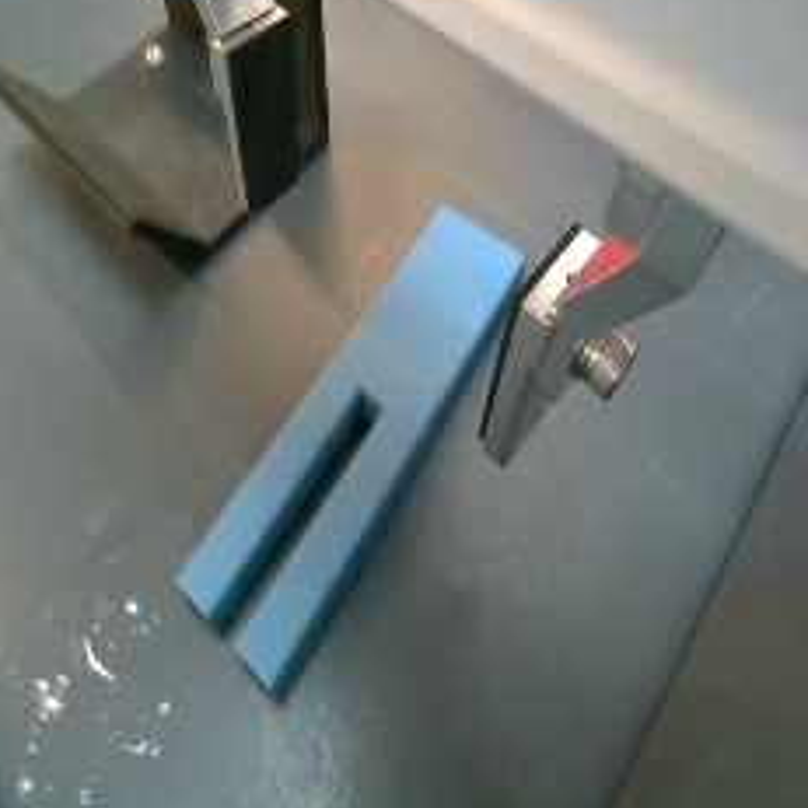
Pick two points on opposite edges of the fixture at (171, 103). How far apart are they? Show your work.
True span ≈ 11.0 cm
Edges: (74, 167), (320, 6)
Span in pixels = √((320 - 74)² + (167 - 6)²) = 294 px
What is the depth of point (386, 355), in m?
0.196
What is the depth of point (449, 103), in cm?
27.8
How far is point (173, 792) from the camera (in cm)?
15.4
